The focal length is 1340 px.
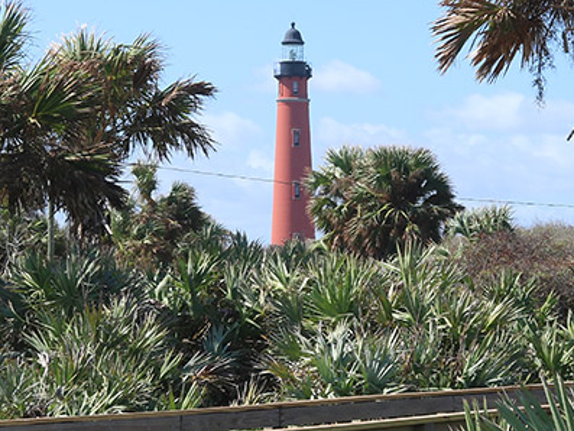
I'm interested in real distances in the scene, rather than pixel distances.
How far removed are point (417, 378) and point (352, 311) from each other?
2008 millimetres

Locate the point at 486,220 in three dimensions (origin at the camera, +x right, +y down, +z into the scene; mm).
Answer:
(4866, 124, 32484)

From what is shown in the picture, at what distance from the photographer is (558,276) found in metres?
22.7

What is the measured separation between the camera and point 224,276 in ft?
56.8

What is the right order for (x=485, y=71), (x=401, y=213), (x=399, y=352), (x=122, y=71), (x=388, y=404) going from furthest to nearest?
(x=401, y=213) → (x=122, y=71) → (x=485, y=71) → (x=399, y=352) → (x=388, y=404)

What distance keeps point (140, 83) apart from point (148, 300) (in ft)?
22.1

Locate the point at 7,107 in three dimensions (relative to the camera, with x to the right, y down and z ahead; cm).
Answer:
(-338, -130, 1649)

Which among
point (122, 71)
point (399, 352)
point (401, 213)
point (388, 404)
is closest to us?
point (388, 404)

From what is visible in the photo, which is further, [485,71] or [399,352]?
[485,71]

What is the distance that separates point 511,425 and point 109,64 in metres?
17.5

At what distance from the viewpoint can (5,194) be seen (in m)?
17.2

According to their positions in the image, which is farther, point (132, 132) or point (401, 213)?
point (401, 213)

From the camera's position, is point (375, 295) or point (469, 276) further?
point (469, 276)

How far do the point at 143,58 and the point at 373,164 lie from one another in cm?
693

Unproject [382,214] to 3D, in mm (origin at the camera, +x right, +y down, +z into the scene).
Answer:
(1938, -12, 27111)

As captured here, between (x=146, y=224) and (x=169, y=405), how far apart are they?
20.3 metres

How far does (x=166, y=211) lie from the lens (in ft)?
110

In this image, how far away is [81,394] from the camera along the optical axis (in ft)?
41.2

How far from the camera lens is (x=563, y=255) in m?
24.8

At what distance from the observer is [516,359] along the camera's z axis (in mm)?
14662

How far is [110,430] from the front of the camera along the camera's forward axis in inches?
334

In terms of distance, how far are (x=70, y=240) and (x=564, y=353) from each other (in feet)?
35.7

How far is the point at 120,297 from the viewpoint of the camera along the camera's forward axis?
16.3 m
